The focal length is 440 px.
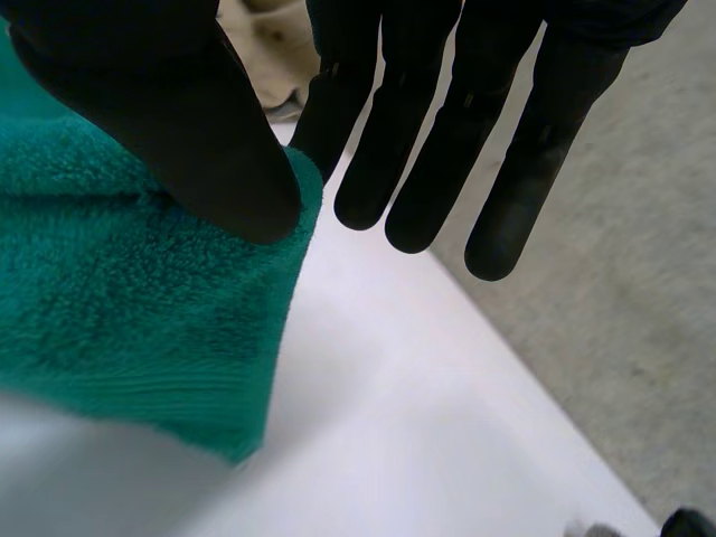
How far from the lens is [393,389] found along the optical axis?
36.7 cm

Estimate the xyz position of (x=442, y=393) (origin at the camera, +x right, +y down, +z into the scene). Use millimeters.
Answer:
(82, 120, 410)

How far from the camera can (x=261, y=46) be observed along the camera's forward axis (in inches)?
24.01

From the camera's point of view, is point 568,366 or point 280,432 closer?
point 280,432

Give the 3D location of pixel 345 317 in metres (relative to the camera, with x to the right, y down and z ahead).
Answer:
(-0.008, 0.047, 0.395)

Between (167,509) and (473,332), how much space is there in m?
0.432

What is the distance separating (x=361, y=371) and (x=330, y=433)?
0.242 feet

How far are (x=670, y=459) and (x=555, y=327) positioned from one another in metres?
0.202

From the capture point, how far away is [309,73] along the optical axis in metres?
0.641

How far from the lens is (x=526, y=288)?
593 millimetres

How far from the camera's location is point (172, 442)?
21.5 centimetres

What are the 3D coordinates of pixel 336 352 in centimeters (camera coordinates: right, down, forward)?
(-1.4, 7.0, 35.2)

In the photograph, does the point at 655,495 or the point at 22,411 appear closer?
the point at 22,411

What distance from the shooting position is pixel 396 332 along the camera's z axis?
0.433 metres

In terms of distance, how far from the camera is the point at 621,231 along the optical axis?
1.733ft

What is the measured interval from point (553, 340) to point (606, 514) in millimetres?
204

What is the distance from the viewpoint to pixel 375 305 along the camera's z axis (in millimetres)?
444

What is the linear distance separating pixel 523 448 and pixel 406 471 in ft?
0.620

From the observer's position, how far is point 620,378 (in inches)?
21.65

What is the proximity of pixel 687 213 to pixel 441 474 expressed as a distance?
16.21 inches

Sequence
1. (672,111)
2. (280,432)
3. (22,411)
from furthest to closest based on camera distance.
1. (672,111)
2. (280,432)
3. (22,411)

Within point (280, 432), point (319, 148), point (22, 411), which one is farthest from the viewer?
point (280, 432)
